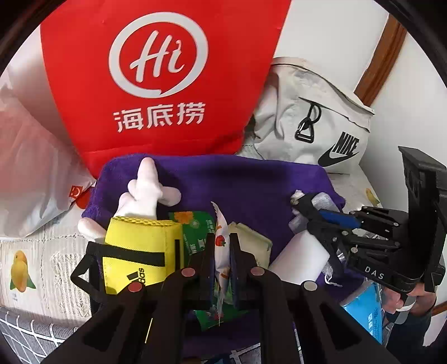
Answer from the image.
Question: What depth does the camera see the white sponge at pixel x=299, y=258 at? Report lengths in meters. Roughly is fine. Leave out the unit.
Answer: 0.16

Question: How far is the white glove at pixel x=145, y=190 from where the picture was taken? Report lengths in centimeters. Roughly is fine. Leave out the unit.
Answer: 14

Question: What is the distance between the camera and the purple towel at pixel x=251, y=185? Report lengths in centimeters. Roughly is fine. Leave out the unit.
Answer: 24

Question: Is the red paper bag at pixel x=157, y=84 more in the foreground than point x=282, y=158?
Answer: Yes.

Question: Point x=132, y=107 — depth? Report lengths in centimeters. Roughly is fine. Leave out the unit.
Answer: 14

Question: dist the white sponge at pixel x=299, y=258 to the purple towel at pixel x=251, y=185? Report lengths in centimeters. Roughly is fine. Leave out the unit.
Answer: 12

